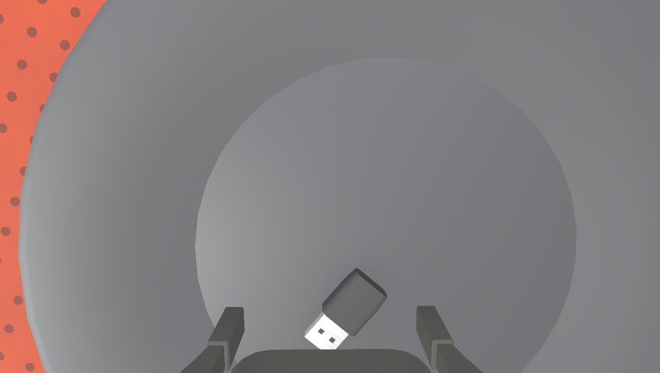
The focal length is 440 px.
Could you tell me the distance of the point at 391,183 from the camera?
160mm

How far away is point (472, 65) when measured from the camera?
155 millimetres

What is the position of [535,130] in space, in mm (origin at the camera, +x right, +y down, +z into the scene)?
(75, -20, 159)

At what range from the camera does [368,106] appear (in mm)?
157

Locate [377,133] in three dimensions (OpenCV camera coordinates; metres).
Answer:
(0.017, -0.019, 0.158)

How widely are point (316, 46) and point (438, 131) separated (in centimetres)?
5.3

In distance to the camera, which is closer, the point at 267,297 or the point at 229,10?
the point at 229,10

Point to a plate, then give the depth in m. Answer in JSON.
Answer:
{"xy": [346, 172], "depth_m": 0.160}

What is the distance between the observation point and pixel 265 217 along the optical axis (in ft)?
0.529

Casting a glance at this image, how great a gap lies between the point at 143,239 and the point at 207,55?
2.70 inches

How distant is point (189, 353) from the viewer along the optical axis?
0.163 meters

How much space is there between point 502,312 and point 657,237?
6.0cm

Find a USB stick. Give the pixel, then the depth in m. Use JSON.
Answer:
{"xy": [345, 310], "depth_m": 0.156}

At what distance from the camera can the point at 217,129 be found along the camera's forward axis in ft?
0.510

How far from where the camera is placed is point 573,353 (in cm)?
16.6

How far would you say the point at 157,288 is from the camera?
0.523ft

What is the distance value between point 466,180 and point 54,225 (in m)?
0.144
